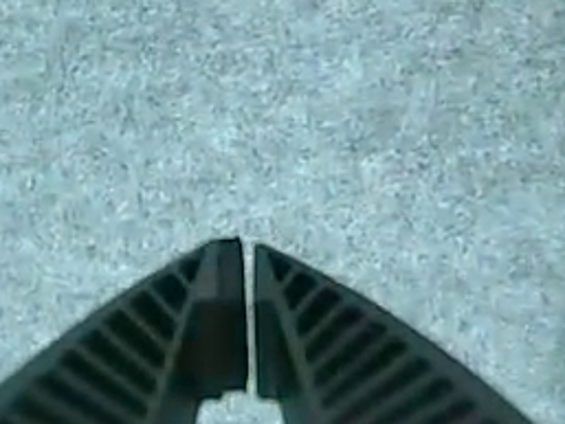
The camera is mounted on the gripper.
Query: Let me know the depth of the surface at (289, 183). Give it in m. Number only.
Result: 0.310
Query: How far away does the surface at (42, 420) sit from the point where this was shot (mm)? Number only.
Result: 100
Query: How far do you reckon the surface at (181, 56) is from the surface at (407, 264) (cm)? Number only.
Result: 10.0
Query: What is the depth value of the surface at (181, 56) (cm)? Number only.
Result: 32.2
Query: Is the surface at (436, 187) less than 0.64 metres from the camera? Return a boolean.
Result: true
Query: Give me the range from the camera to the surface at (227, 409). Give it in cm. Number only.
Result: 32.3
